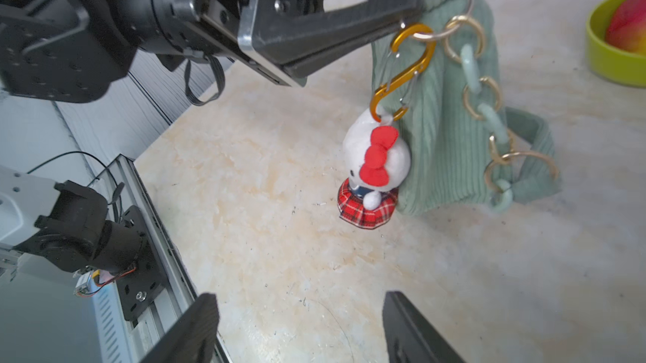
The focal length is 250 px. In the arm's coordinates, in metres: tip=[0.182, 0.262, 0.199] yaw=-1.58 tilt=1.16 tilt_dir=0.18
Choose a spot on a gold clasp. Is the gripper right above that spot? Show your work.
Gold clasp: pixel (417, 67)
Spot straight below the gripper: (380, 337)
Error right in the picture ≈ 0.066 m
Error up in the picture ≈ 0.095 m
Picture right, in the arm's axes = (cos(yaw), sin(yaw)) = (cos(-1.58), sin(-1.58)) = (-0.009, -1.000)
Picture up, in the arm's axes = (-sin(yaw), cos(yaw)) = (1.000, -0.009)
Move = error right × picture right + error up × picture up = 0.066 × (-0.009, -1.000) + 0.095 × (1.000, -0.009) = (0.094, -0.067) m
New position = tip + move = (0.182, 0.262) + (0.094, -0.067) = (0.276, 0.195) m
Length of the move = √(0.094² + (-0.067)²) = 0.115 m
Lined up (within 0.02 m)? 0.115 ≥ 0.02, so no
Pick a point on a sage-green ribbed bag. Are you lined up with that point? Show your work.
Sage-green ribbed bag: pixel (447, 139)
Spot straight below the gripper: (380, 337)
Error right in the picture ≈ 0.078 m
Error up in the picture ≈ 0.086 m
Picture right, in the arm's axes = (cos(yaw), sin(yaw)) = (cos(-1.58), sin(-1.58)) = (-0.009, -1.000)
Picture up, in the arm's axes = (-sin(yaw), cos(yaw)) = (1.000, -0.009)
Move = error right × picture right + error up × picture up = 0.078 × (-0.009, -1.000) + 0.086 × (1.000, -0.009) = (0.085, -0.079) m
New position = tip + move = (0.182, 0.262) + (0.085, -0.079) = (0.267, 0.183) m
Length of the move = √(0.085² + (-0.079)²) = 0.116 m
Lined up (within 0.02 m)? 0.116 ≥ 0.02, so no
